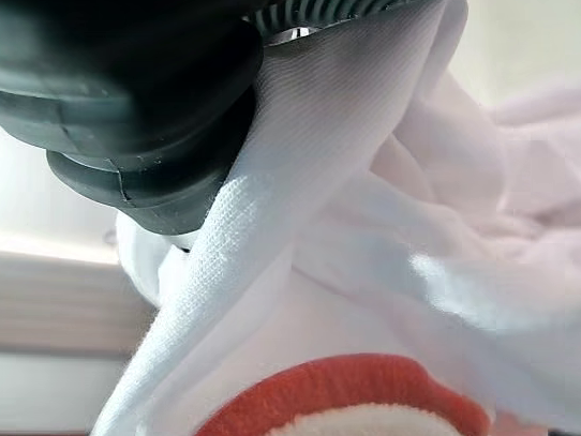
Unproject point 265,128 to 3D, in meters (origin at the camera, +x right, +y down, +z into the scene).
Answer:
(-0.005, -0.017, 0.063)

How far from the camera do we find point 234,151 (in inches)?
2.50

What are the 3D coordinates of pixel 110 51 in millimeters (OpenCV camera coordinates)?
(-27, -25, 50)

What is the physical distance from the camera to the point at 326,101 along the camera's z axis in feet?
0.208

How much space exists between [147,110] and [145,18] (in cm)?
1.4

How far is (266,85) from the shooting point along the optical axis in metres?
0.064

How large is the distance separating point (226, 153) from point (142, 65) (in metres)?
0.020

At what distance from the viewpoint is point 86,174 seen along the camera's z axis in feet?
0.227

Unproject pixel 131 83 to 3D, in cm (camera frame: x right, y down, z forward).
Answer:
(-2.6, -2.2, 5.4)

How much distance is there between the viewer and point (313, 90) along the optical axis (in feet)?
0.208

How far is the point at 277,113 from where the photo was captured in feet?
0.207

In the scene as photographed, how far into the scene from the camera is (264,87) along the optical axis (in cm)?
6.4

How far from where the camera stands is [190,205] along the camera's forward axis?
0.218 feet

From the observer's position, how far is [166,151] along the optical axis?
0.064 m
